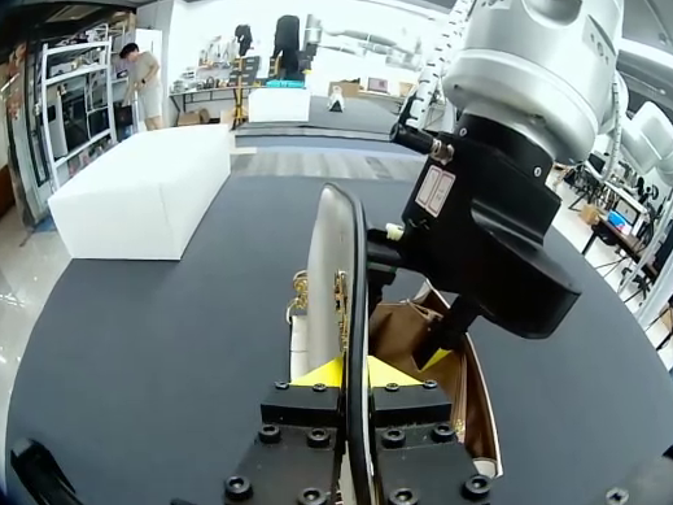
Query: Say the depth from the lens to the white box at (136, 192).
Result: ~34.2 centimeters
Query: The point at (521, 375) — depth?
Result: ~29.5 centimeters
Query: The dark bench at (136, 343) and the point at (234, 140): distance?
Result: ~99.1 centimeters
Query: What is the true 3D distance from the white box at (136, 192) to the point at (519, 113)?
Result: ~47.1 centimeters
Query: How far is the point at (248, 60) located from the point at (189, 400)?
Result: ~500.3 centimeters
